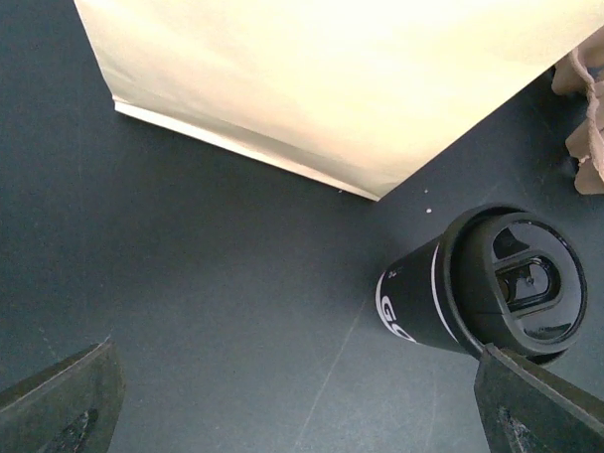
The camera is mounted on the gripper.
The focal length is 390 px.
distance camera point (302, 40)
roughly 0.170m
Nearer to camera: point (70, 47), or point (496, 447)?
point (496, 447)
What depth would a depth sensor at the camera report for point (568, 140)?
roughly 0.387m
